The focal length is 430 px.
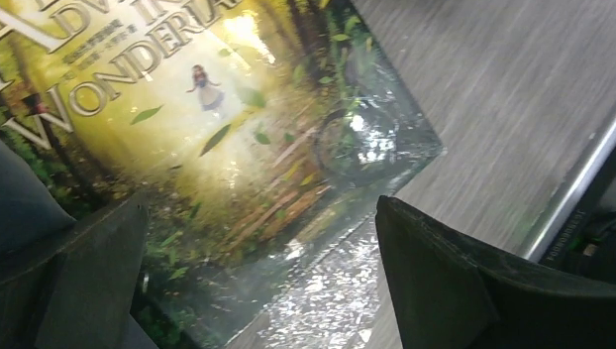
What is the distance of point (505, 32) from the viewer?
22.2 centimetres

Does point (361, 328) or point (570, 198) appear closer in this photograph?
point (361, 328)

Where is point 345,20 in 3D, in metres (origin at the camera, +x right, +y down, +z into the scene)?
(0.015, -0.062, 0.172)

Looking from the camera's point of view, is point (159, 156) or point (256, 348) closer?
point (159, 156)

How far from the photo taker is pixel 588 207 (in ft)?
0.836

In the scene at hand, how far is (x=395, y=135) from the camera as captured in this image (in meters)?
0.190

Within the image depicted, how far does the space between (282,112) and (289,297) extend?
0.088 metres

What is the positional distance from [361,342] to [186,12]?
0.174 meters

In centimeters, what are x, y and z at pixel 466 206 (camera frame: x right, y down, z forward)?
(8.2, 1.6, 23.1)

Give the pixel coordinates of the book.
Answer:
(172, 94)

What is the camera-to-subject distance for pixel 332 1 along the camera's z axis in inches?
6.65

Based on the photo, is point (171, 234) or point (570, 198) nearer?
point (171, 234)

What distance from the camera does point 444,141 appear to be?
0.719 ft

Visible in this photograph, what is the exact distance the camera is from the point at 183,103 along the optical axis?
155mm

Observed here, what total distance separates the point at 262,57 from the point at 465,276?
11.1cm

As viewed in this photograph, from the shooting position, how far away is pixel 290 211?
0.583ft

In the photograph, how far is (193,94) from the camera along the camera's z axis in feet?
0.510

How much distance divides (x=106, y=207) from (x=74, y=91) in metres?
0.046
